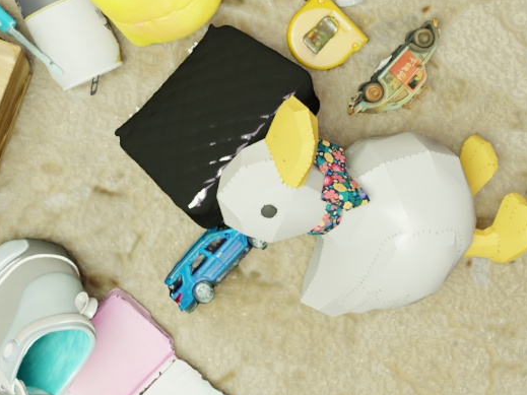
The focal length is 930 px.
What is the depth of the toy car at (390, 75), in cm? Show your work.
Endpoints: (436, 18), (352, 113)
Real span ≈ 11.2 cm
Apparent span = sqrt((436 - 352)^2 + (113 - 18)^2) = 127 px
Distance from the camera = focal length * real span / apparent span = 930 * 11.2 / 127 = 82.0 cm
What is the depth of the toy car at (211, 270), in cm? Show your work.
Endpoints: (246, 235), (177, 306)
Real span ≈ 8.8 cm
Apparent span = sqrt((246 - 177)^2 + (306 - 235)^2) = 99 px
Distance from the camera = focal length * real span / apparent span = 930 * 8.8 / 99 = 82.7 cm
